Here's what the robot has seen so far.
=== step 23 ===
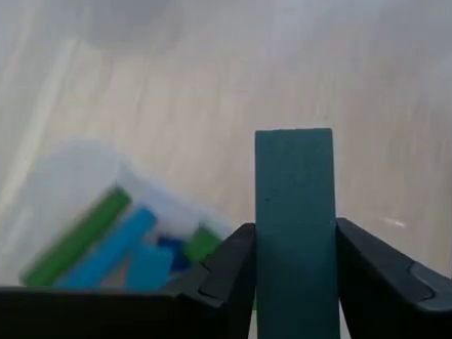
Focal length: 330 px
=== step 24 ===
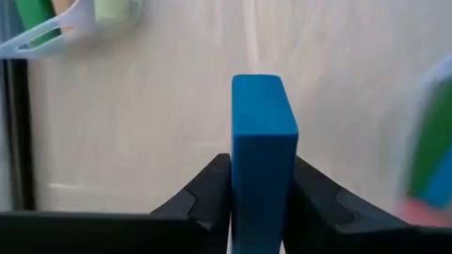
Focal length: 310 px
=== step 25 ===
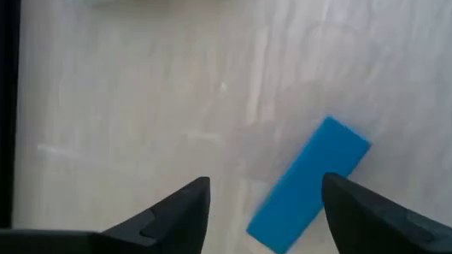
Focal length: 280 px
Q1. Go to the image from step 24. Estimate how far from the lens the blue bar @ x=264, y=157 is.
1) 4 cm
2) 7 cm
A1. 2)

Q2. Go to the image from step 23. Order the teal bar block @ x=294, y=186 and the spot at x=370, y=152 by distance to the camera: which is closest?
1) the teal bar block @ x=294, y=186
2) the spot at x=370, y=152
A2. 1)

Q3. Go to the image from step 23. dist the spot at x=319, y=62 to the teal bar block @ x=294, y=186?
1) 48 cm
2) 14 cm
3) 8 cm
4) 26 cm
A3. 4)

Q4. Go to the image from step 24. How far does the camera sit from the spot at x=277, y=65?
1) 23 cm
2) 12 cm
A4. 1)

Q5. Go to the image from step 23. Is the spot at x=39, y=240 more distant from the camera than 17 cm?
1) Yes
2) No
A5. 1)

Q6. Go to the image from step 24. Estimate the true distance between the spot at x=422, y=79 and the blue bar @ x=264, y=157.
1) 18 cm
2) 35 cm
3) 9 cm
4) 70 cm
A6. 1)

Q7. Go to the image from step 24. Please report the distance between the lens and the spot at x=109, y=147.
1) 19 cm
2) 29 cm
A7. 2)

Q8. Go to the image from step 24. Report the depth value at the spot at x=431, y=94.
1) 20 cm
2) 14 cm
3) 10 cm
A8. 1)

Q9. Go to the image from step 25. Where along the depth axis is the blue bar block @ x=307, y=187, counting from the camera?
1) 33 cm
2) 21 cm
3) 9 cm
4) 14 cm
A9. 4)

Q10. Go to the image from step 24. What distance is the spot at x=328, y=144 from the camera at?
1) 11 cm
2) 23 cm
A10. 2)

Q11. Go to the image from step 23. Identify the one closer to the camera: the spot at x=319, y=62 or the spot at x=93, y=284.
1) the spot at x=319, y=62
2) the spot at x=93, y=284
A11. 2)

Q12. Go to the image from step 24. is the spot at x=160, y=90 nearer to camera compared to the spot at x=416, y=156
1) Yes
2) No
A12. 2)

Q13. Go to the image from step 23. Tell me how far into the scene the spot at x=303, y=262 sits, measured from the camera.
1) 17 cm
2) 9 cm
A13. 2)

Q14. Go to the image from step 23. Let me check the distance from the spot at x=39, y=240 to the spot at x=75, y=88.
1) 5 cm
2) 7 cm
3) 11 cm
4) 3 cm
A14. 3)

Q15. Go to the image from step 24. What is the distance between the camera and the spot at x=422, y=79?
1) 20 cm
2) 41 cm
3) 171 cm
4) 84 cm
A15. 1)

